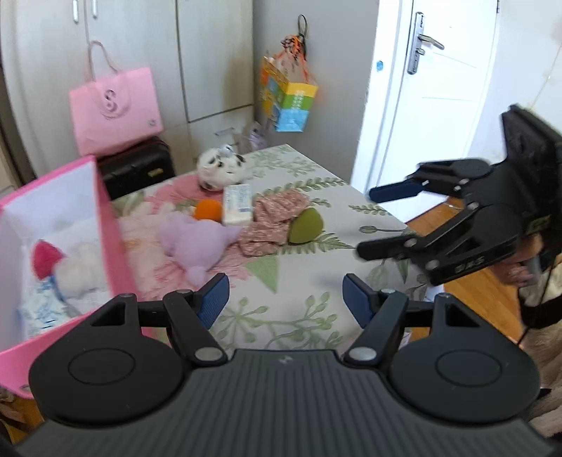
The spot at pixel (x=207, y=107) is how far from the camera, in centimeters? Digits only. 104.3
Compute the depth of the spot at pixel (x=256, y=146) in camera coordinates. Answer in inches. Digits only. 47.6
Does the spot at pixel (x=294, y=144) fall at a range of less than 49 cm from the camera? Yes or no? No
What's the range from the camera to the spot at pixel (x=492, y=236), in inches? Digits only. 5.2
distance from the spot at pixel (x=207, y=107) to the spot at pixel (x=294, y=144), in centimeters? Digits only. 42.0
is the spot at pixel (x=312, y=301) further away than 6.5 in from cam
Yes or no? Yes
